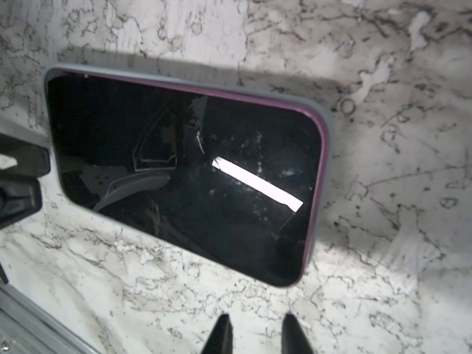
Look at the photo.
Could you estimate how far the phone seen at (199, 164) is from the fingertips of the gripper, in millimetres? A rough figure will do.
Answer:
Estimated at 63 mm.
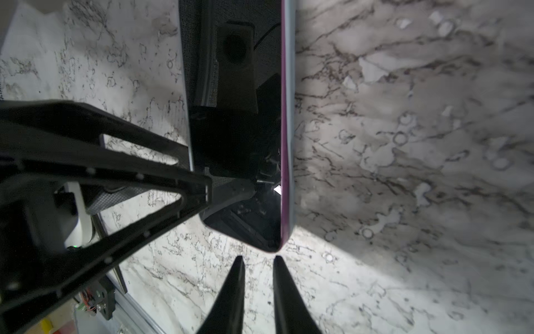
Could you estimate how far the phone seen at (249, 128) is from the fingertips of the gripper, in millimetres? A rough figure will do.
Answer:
Estimated at 71 mm.
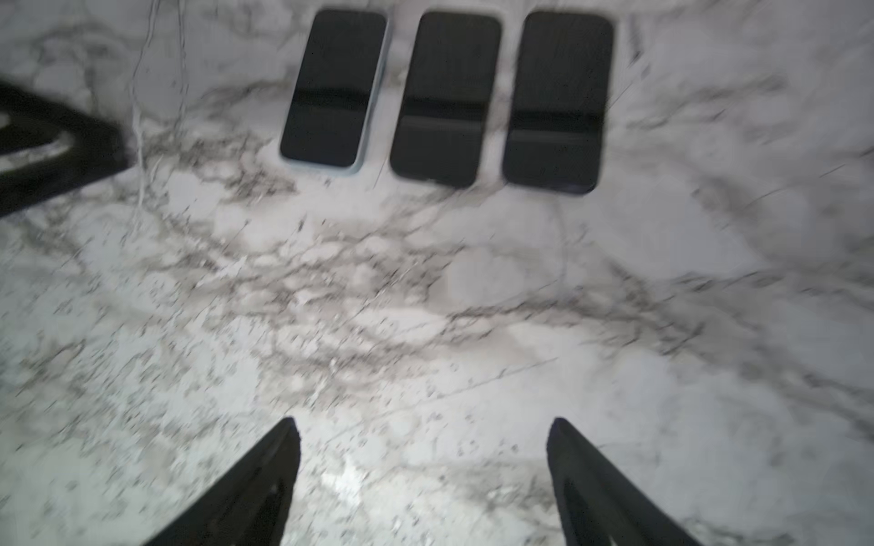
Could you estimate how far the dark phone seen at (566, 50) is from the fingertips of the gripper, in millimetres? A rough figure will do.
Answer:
Estimated at 292 mm.
